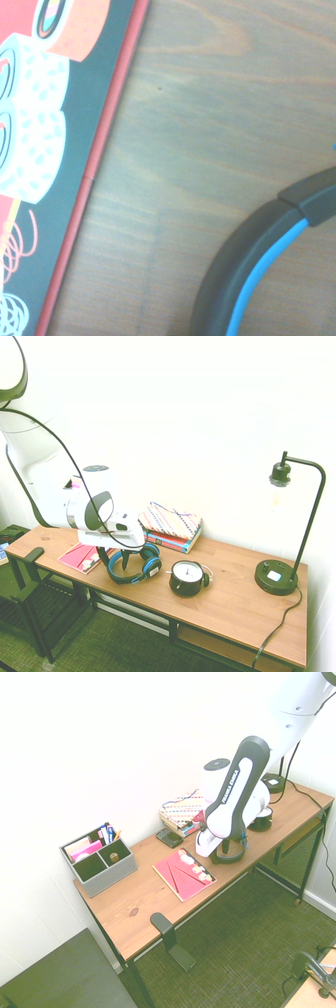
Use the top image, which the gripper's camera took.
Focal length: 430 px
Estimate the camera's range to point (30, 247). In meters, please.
Around 0.134 m.
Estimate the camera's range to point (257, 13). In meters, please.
Around 0.152 m.
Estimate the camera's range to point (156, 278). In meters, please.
Around 0.144 m.
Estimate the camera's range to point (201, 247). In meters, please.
Around 0.146 m.
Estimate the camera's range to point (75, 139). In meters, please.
Around 0.136 m.
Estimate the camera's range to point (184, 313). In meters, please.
Around 0.144 m.
